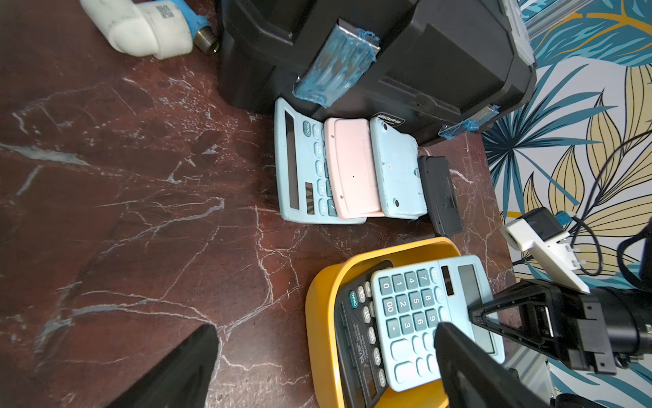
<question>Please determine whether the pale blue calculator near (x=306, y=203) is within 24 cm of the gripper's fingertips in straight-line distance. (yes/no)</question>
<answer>yes</answer>
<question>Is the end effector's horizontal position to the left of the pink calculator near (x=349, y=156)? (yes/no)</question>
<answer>yes</answer>
